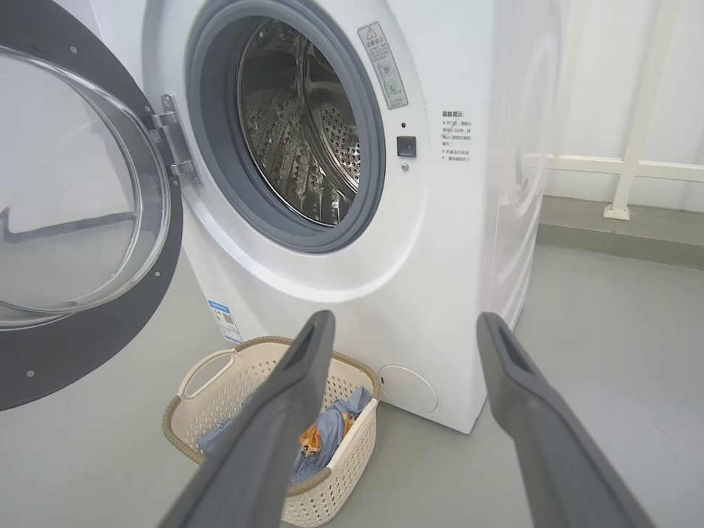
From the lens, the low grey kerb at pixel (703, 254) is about 87 centimetres away.
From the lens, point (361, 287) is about 55 centimetres away.
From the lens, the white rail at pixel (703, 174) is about 92 centimetres away.
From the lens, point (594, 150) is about 111 centimetres away.
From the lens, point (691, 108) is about 91 centimetres away.
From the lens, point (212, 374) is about 80 centimetres away.
